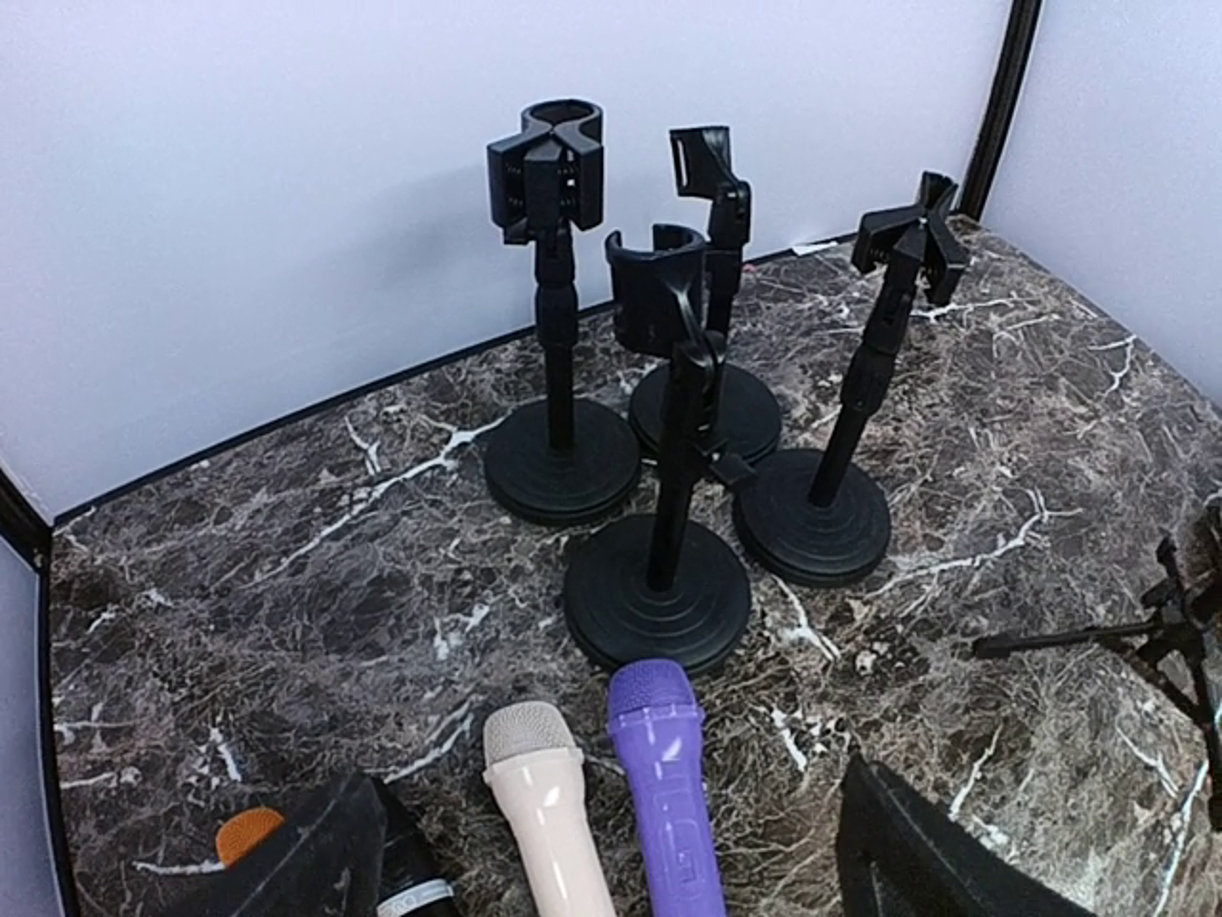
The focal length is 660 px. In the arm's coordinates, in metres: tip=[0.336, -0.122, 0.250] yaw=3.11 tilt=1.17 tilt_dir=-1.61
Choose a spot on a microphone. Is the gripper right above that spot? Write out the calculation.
Microphone: at (537, 782)
Where the gripper would land: (601, 912)
Error right in the picture: about -0.029 m
Error up in the picture: about 0.057 m
Picture right, in the arm's axes = (cos(yaw), sin(yaw)) = (cos(3.11), sin(3.11)) = (-1.000, 0.032)
Picture up, in the arm's axes = (-sin(yaw), cos(yaw)) = (-0.032, -1.000)
Move = error right * picture right + error up * picture up = -0.029 * (-1.000, 0.032) + 0.057 * (-0.032, -1.000) = (0.027, -0.058) m
Target = tip + move = (0.336, -0.122) + (0.027, -0.058) = (0.363, -0.180) m
Length of the move = sqrt(0.027^2 + (-0.058)^2) = 0.064 m
Lined up (within 0.02 m)? 0.064 >= 0.02, so no
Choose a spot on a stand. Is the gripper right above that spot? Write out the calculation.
Stand: at (812, 516)
Where the gripper would land: (601, 912)
Error right in the picture: about 0.136 m
Error up in the picture: about 0.226 m
Picture right, in the arm's axes = (cos(yaw), sin(yaw)) = (cos(3.11), sin(3.11)) = (-1.000, 0.032)
Picture up, in the arm's axes = (-sin(yaw), cos(yaw)) = (-0.032, -1.000)
Move = error right * picture right + error up * picture up = 0.136 * (-1.000, 0.032) + 0.226 * (-0.032, -1.000) = (-0.143, -0.222) m
Target = tip + move = (0.336, -0.122) + (-0.143, -0.222) = (0.193, -0.344) m
Length of the move = sqrt((-0.143)^2 + (-0.222)^2) = 0.264 m
Lined up (within 0.02 m)? 0.264 >= 0.02, so no
